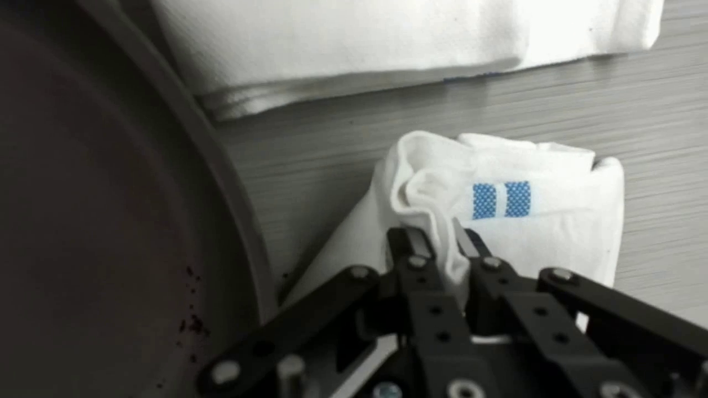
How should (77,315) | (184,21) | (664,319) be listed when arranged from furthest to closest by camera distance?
1. (77,315)
2. (184,21)
3. (664,319)

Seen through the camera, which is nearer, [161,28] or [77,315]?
[161,28]

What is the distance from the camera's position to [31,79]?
15.3 cm

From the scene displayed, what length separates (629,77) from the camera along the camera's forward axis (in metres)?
0.18

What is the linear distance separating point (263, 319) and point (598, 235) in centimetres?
15.0

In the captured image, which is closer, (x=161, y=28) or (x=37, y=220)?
(x=161, y=28)

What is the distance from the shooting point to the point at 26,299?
18.4 centimetres

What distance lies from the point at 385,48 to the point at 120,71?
0.10 meters

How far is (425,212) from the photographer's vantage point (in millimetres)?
152

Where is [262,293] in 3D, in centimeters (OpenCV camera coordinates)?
(-3.3, 3.4, 14.7)

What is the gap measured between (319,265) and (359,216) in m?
0.03

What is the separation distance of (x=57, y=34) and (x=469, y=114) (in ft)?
0.53

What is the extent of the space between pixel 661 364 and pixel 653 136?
0.451 feet

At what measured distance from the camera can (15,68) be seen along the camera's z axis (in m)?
0.15

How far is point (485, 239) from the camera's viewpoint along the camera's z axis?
17.5 cm

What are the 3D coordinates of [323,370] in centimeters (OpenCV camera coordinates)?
(-0.8, 4.3, 10.2)

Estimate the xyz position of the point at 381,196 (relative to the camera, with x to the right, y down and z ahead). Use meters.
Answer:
(0.011, -0.002, 0.165)

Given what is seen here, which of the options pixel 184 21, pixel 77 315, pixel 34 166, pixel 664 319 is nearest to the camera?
pixel 664 319

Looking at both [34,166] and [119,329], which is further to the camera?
[119,329]

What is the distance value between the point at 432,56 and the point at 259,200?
95 mm

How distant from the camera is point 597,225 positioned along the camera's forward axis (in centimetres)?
18.2

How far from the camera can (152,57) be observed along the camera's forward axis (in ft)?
0.38

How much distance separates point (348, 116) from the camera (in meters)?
0.17
